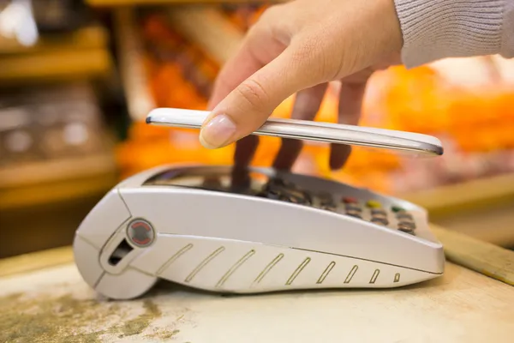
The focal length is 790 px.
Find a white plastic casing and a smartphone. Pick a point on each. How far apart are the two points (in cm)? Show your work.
White plastic casing: pixel (248, 243), depth ≈ 37.4 cm
Smartphone: pixel (313, 131), depth ≈ 35.5 cm
Gap across the image ≈ 6.0 cm
Depth gap = 37.4 − 35.5 = 1.9 cm
Total distance = √(gap across the image² + depth gap²) = √(6.0² + 1.9²) = 6.3 cm
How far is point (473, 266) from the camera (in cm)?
39.2
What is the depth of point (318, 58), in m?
0.366
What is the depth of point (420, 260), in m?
0.370
